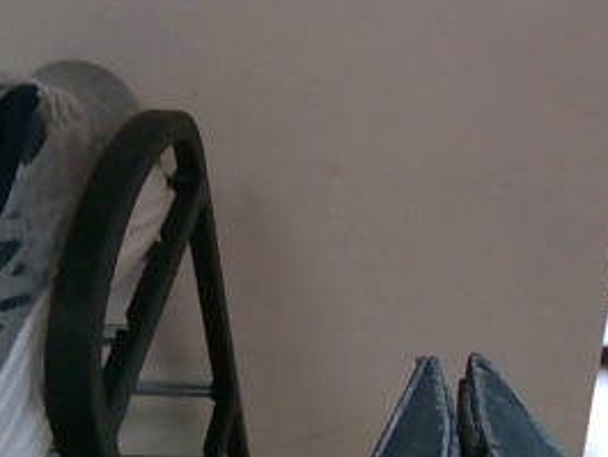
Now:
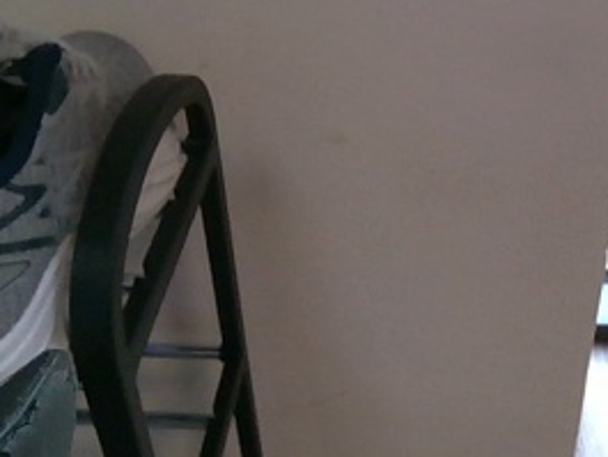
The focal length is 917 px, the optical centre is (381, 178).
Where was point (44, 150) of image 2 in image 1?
[19, 203]
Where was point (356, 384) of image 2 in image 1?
[353, 419]
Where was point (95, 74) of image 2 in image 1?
[76, 112]
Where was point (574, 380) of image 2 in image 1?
[580, 406]
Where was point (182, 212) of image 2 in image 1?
[168, 254]
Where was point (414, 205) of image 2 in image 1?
[412, 238]
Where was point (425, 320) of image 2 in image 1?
[424, 354]
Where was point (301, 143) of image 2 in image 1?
[295, 175]
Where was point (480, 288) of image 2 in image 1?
[481, 321]
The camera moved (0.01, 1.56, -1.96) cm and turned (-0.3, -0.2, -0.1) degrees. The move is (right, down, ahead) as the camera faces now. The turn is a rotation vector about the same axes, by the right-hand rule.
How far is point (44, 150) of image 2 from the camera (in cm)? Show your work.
Same point in image 1: (19, 203)
Lens distortion: small
Corrected for the turn = (19, 203) rotated by (0.3, 0.2, 0.1) degrees = (23, 198)
Disparity in y = 198 - 150 = 48 px
Pixels from centre = 198 - 178 = 20 px
Depth = (focal length · move down - pixels from centre · move ahead) / disparity = (917 · 1.56 - 20 · (-1.96)) / 48 = (1430.52 - (-39.2)) / 48 = 1469.72 / 48 = 30.6 cm
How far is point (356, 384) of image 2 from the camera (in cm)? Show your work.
Same point in image 1: (353, 419)
Lens distortion: small
Corrected for the turn = (353, 419) rotated by (0.3, 0.2, 0.1) degrees = (356, 414)
Disparity in y = 414 - 384 = 30 px
Pixels from centre = 414 - 178 = 236 px
Depth = (focal length · move down - pixels from centre · move ahead) / disparity = (917 · 1.56 - 236 · (-1.96)) / 30 = (1430.52 - (-462.56)) / 30 = 1893.08 / 30 = 63.1 cm
